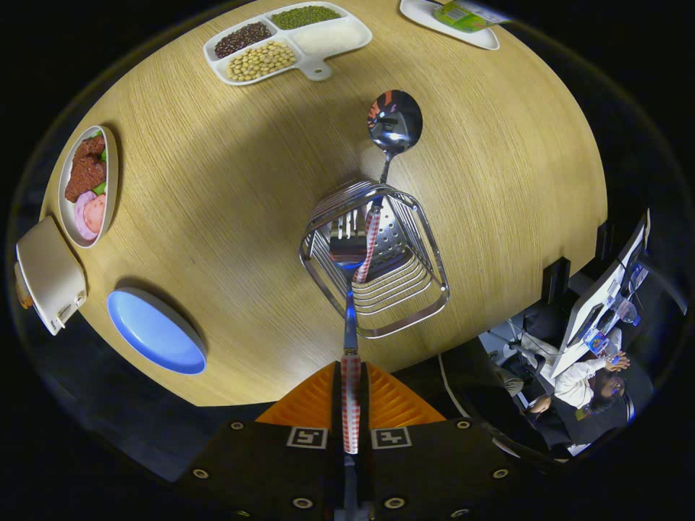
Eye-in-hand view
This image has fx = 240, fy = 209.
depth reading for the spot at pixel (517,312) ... 0.321 m
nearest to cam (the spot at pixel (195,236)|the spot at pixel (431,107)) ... the spot at pixel (431,107)
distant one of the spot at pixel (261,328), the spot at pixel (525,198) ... the spot at pixel (261,328)
